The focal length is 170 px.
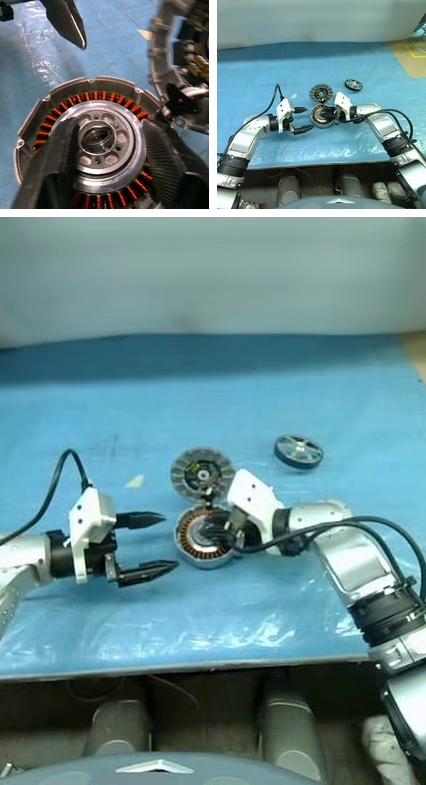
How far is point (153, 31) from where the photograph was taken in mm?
105

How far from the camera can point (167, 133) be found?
82 millimetres

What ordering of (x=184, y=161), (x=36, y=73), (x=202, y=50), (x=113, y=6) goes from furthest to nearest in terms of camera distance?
(x=113, y=6)
(x=36, y=73)
(x=202, y=50)
(x=184, y=161)

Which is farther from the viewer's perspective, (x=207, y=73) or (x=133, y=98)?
(x=133, y=98)

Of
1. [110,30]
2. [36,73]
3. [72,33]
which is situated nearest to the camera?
[72,33]

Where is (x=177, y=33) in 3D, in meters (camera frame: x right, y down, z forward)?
(0.039, -0.039, 0.096)

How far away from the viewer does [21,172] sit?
0.081 m

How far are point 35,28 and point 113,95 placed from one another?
17.5 centimetres

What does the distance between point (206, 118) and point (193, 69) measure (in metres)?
0.026

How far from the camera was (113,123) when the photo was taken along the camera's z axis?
0.105 meters

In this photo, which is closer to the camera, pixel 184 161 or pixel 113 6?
pixel 184 161

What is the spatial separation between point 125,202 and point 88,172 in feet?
0.074

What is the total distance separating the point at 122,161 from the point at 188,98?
46 mm

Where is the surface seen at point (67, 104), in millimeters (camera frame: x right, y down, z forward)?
(-25, 0, 113)

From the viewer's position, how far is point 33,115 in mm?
100

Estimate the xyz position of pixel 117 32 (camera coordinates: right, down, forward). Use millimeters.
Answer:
(16, -89, 213)

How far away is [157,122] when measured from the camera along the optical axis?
0.315 feet

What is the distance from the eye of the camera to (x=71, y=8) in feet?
0.351

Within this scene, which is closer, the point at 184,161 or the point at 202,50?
the point at 184,161

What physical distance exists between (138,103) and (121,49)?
9.9 centimetres

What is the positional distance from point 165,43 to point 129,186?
81mm

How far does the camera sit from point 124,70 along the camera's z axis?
0.559ft

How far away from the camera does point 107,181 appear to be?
87 mm
